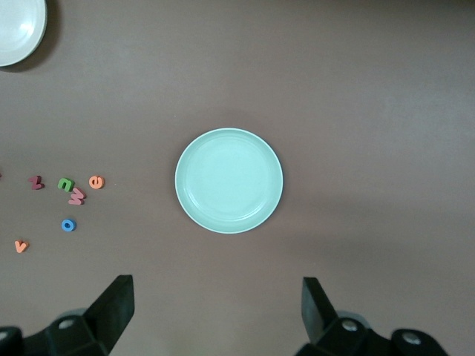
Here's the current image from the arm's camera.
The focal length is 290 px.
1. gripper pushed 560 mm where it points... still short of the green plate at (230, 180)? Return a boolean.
False
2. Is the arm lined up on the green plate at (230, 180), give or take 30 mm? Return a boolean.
True
